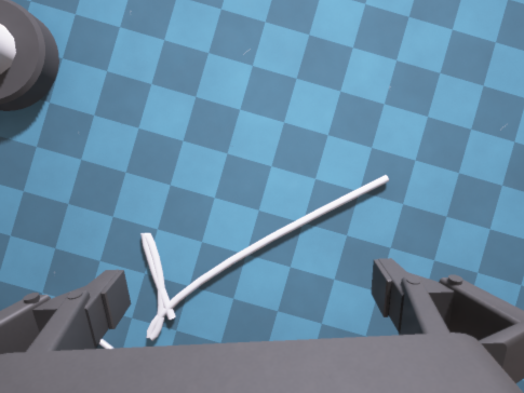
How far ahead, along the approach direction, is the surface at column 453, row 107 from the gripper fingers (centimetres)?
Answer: Around 17.2 cm forward.
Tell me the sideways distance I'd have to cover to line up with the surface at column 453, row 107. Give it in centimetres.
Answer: Best guess: 17.4 cm to the right.
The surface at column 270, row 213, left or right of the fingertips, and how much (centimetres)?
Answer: 1.0 cm to the right.
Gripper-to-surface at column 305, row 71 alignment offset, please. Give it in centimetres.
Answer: About 4.2 cm to the right and 9.6 cm up.
